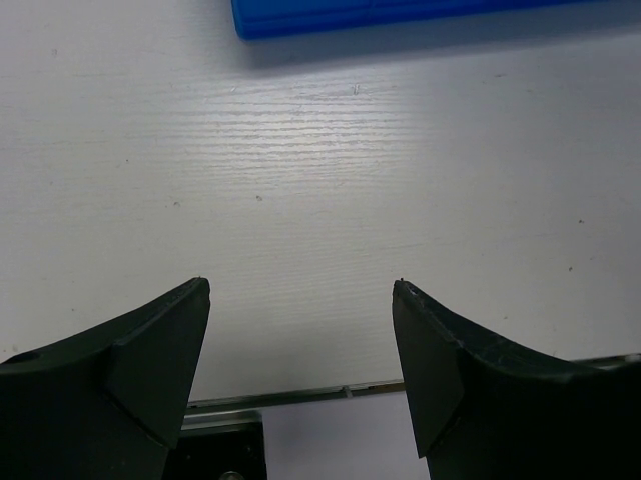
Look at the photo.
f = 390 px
point (x=463, y=461) camera depth: 8.1 centimetres
point (x=152, y=450) camera depth: 10.0 centimetres
point (x=39, y=296) camera depth: 25.5 centimetres
